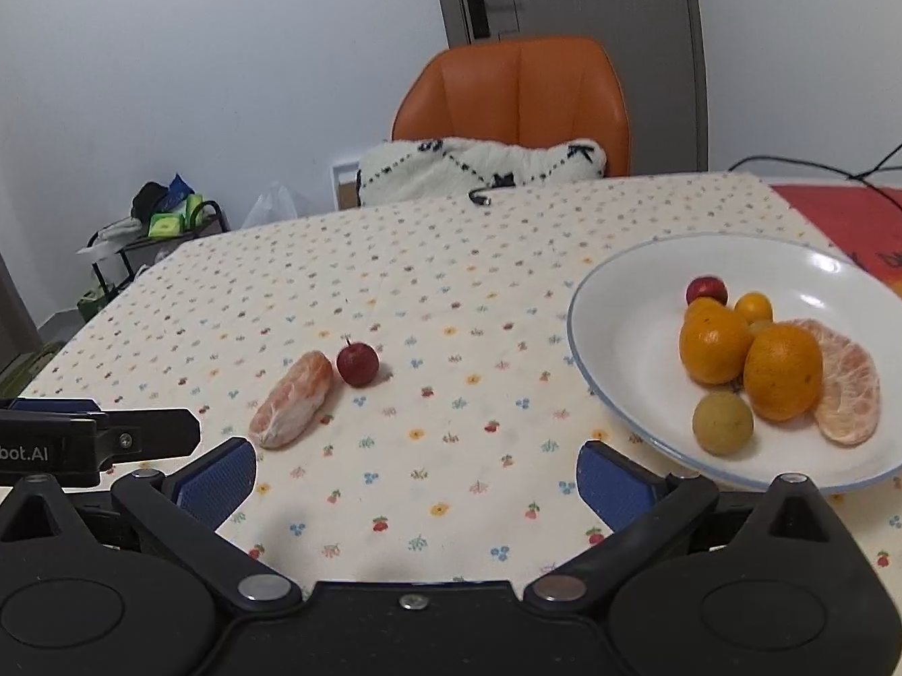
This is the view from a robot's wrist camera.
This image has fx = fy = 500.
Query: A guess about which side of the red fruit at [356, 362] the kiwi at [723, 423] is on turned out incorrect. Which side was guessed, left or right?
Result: left
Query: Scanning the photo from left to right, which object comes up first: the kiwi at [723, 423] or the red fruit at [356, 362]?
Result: the red fruit
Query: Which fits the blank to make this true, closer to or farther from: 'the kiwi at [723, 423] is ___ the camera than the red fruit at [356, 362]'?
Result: closer to
